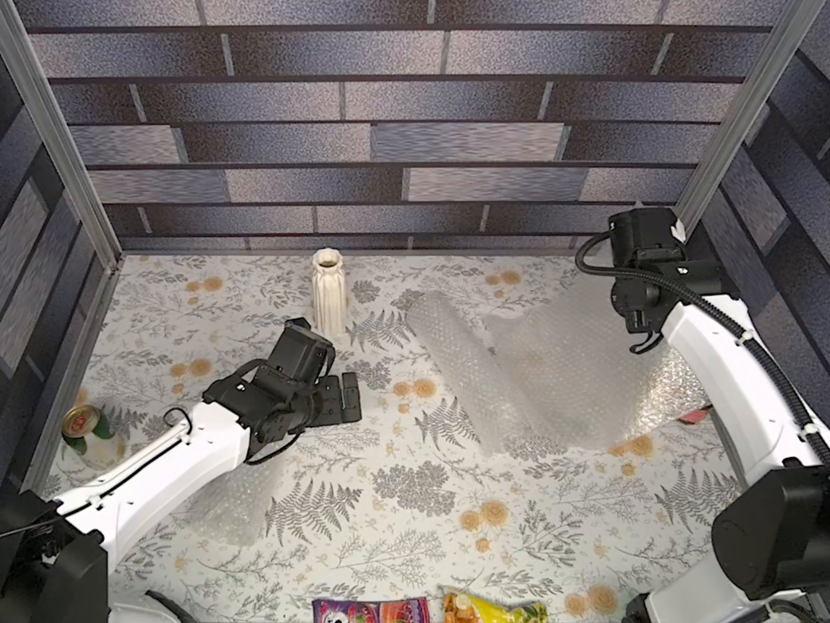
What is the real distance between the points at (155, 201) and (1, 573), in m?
0.857
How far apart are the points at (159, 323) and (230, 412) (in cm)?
60.6
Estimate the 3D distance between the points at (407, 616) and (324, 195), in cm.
76.3
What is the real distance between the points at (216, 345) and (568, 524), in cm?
67.6
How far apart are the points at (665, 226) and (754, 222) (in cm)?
49.5
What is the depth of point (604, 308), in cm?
114.9
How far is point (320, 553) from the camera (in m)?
0.849
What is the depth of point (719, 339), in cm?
53.1
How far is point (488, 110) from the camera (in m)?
1.032
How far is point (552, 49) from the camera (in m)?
0.945
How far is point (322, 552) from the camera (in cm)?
85.0
